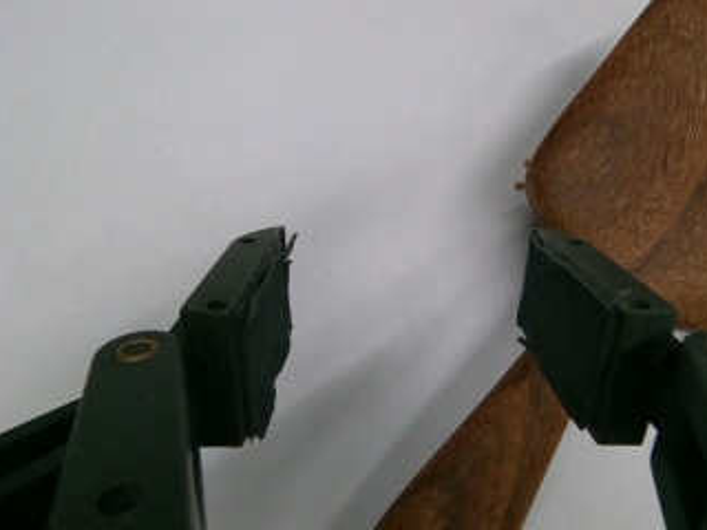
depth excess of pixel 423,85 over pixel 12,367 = 0.059 metres
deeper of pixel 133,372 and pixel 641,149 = pixel 641,149
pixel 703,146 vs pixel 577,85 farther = pixel 577,85
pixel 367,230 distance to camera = 0.166 metres
